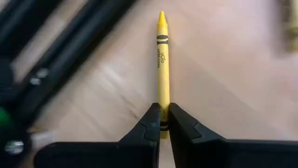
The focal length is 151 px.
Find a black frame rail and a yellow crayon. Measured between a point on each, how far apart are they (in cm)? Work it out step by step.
Black frame rail: pixel (70, 46), depth ≈ 11.1 cm
Yellow crayon: pixel (162, 61), depth ≈ 10.3 cm
Difference across the image ≈ 6.9 cm
Depth difference = 11.1 - 10.3 = 0.8 cm
Straight-line distance = sqrt(difference across the image^2 + depth difference^2) = sqrt(6.9^2 + 0.8^2) = 6.9 cm
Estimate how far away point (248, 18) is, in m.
0.105
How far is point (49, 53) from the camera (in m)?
0.111
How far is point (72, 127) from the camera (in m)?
0.120
